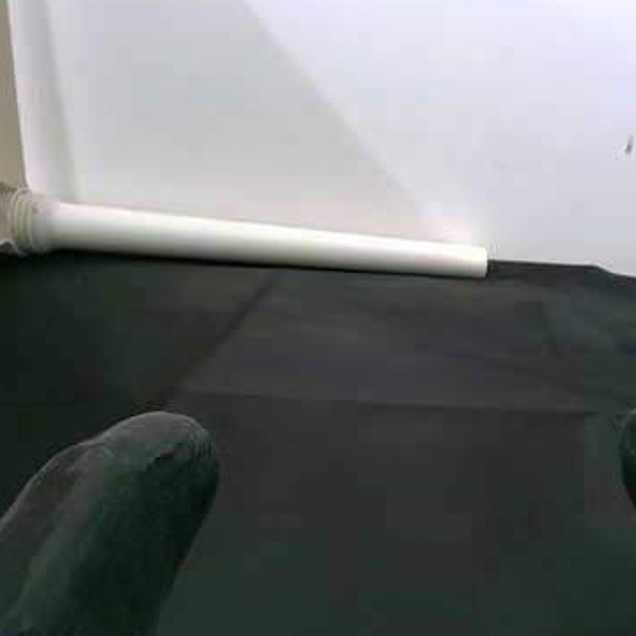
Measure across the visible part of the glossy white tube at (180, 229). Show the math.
Real span: about 38.3 cm
Edge pixels: (12, 220), (479, 246)
Apparent span = sqrt((479 - 12)^2 + (246 - 220)^2) = 468 px
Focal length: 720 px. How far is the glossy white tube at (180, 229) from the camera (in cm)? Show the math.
Depth = focal length * real span / apparent span = 720 * 38.3 / 468 = 58.9 cm
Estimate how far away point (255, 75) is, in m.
0.57
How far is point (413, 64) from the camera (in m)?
0.56
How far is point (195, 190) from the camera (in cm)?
61.3
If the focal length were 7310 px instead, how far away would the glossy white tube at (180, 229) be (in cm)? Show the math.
Depth = focal length * real span / apparent span = 7310 * 38.3 / 468 = 598.2 cm
